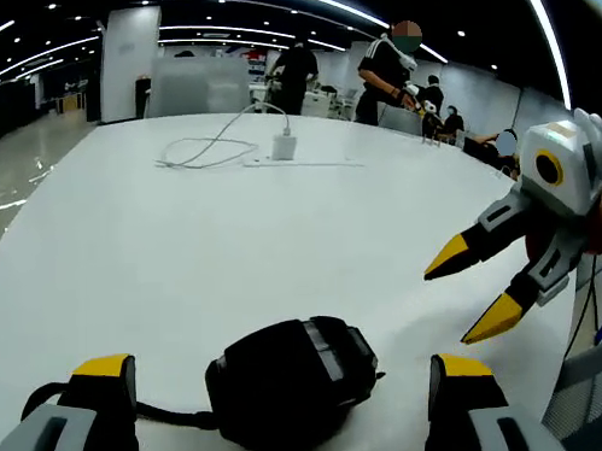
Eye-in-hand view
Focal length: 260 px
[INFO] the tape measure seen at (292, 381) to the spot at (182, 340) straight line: 0.13 m.
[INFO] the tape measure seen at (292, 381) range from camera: 0.08 m.
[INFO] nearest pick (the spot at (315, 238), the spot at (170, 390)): The spot at (170, 390).
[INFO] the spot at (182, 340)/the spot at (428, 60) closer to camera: The spot at (182, 340).
